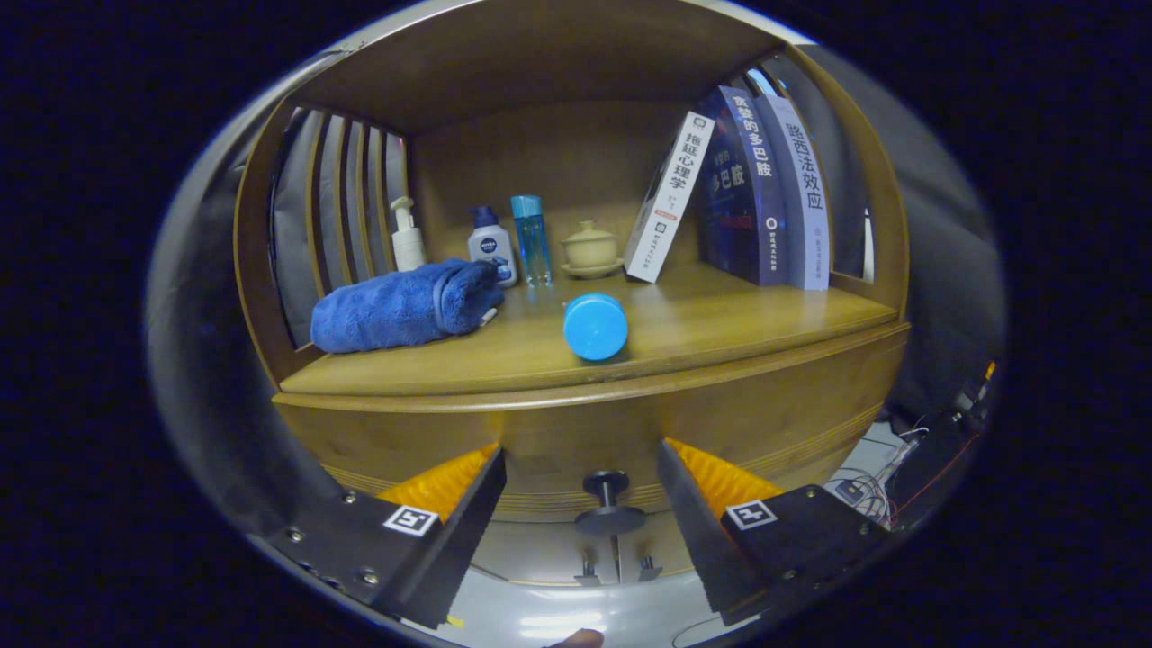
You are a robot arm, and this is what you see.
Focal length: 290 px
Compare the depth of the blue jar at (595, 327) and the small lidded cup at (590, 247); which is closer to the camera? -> Should be the blue jar.
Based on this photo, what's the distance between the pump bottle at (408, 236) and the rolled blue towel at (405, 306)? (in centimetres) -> Somewhere around 24 centimetres.
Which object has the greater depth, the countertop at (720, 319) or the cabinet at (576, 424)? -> the countertop
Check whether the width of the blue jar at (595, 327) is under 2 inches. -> Yes.
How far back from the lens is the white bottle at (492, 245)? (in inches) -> Estimated at 15 inches.
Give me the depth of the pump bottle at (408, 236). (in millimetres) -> That's 341 millimetres.
